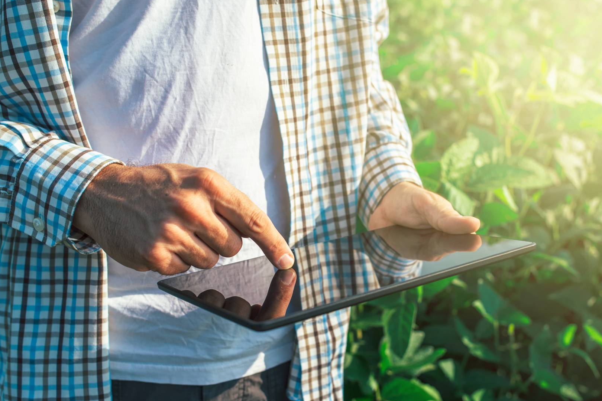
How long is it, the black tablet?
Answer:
280 mm
